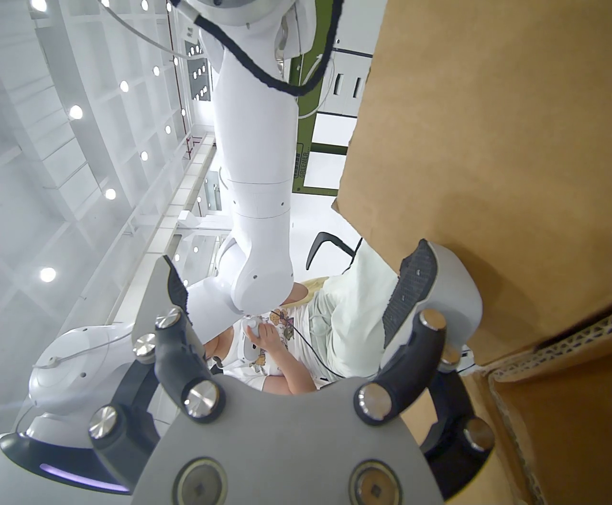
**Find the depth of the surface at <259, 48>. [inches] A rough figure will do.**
Roughly 6 in.

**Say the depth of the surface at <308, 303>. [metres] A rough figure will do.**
0.89 m, roughly.

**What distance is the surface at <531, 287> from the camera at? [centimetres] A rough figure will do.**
Looks like 8 cm.

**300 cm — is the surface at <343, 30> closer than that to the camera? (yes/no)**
Yes

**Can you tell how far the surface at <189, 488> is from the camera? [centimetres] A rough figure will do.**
Estimated at 4 cm.

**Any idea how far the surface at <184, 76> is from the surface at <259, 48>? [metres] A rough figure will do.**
About 7.12 m, straight-line.

